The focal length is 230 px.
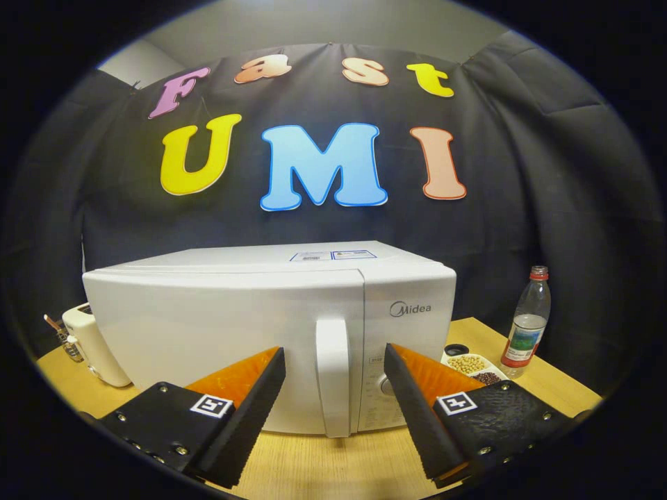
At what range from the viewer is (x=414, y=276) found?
0.451ft

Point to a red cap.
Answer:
(540, 274)

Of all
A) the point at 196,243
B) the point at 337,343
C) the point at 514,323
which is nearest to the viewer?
the point at 337,343

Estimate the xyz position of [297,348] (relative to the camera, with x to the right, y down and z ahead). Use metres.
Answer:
(-0.025, 0.076, 0.140)

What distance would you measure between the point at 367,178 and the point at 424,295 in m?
0.493

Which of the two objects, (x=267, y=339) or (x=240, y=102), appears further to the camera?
(x=240, y=102)

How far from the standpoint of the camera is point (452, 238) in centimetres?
57.0

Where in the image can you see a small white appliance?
(89, 344)

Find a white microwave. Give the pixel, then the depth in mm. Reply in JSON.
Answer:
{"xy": [218, 326], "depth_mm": 137}

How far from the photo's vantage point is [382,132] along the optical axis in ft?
1.861

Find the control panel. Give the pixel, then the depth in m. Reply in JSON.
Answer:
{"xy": [378, 378], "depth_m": 0.145}

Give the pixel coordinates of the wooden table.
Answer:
(329, 465)

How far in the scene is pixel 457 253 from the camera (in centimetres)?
56.7

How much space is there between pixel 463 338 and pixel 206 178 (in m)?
0.785

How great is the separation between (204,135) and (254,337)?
728mm

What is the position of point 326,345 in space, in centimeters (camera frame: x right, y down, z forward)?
(-0.4, 6.2, 11.9)

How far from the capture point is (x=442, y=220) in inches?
22.50

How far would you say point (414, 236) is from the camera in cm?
56.8

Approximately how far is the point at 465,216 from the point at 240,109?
79.3 cm

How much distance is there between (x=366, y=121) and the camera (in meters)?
0.566

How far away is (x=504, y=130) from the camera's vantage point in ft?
1.737

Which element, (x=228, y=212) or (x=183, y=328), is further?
(x=228, y=212)
